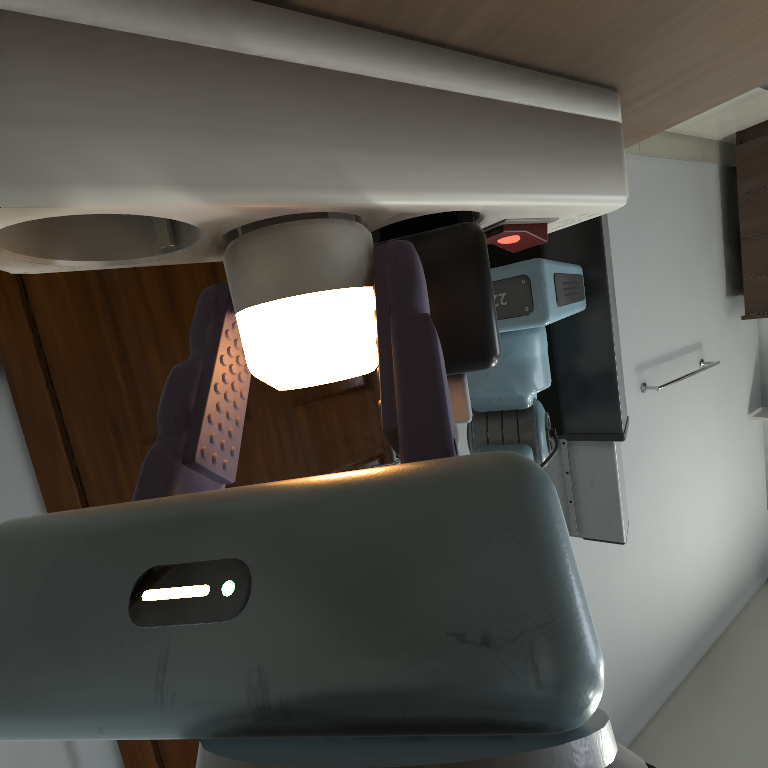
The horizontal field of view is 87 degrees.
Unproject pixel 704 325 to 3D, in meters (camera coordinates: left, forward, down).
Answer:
(-1.676, 2.119, -0.306)

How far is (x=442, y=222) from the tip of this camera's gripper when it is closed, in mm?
29

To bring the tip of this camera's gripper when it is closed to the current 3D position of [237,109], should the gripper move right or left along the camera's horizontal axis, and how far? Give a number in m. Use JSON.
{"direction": "left", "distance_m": 0.027}

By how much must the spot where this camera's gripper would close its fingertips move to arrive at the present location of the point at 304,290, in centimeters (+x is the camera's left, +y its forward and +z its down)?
(1.7, -2.0, 1.1)

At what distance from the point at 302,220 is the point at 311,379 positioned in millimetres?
38

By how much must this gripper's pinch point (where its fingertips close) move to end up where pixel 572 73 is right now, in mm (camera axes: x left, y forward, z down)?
(-62, 16, -67)

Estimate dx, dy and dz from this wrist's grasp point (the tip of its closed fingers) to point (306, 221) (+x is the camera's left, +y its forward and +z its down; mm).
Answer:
(16, -20, -5)

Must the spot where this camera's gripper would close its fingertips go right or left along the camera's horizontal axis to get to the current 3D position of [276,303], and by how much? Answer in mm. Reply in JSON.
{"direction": "left", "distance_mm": 23}

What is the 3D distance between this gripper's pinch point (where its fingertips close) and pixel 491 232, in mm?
57

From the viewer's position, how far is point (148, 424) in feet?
2.818

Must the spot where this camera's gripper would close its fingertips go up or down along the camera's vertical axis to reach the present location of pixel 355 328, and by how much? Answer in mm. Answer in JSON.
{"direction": "down", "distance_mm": 19}

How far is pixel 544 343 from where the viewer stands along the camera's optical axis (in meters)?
0.589

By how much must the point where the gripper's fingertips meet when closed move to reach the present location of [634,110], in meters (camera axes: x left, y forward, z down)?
(-0.104, 0.052, -0.079)

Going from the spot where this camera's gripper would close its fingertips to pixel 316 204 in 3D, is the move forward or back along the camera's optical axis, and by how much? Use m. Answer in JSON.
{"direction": "back", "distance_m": 0.024}

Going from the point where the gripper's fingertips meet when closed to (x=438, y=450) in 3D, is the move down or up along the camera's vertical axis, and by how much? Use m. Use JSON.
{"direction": "down", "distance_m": 0.045}

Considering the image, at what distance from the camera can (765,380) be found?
2498mm

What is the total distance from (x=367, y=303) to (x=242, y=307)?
0.102 ft

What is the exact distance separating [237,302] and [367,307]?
33mm

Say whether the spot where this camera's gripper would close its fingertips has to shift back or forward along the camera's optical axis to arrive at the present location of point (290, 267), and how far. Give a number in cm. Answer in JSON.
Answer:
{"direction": "back", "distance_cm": 2.1}

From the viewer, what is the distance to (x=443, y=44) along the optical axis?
105mm
